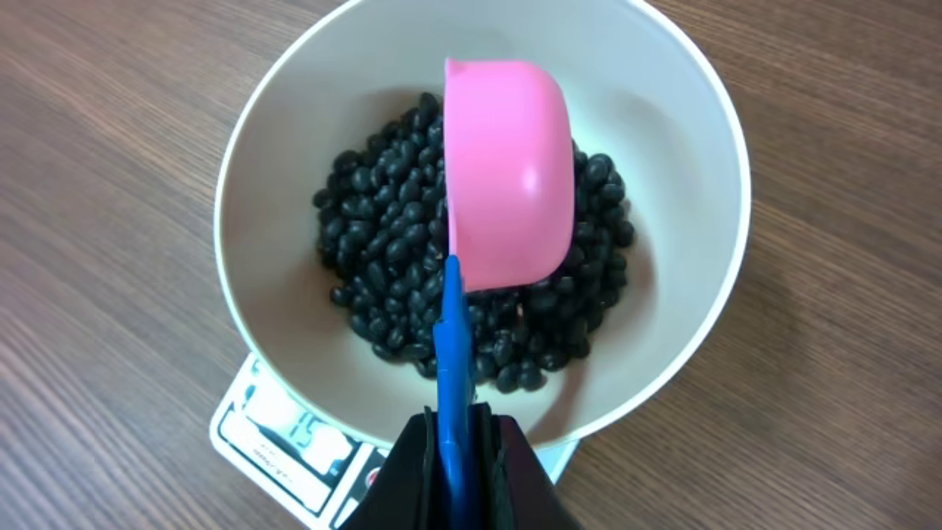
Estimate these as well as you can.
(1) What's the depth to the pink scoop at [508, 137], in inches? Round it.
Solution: Its depth is about 5 in.
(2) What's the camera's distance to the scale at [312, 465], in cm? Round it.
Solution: Maybe 22 cm.
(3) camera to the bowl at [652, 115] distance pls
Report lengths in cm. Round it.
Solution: It's roughly 17 cm from the lens.
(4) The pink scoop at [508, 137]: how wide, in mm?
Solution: Roughly 35 mm.
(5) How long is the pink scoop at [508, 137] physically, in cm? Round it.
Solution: About 6 cm.
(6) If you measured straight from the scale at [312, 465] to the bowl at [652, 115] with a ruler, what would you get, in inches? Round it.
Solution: The distance is about 8 in.
